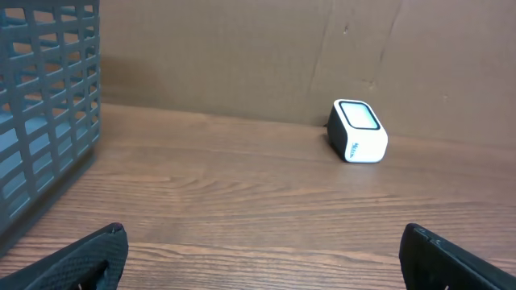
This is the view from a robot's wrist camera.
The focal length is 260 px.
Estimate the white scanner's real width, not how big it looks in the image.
Best guess: 119 millimetres.
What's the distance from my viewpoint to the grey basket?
246 millimetres from the camera.
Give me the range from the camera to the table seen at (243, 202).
Close to 373 millimetres.
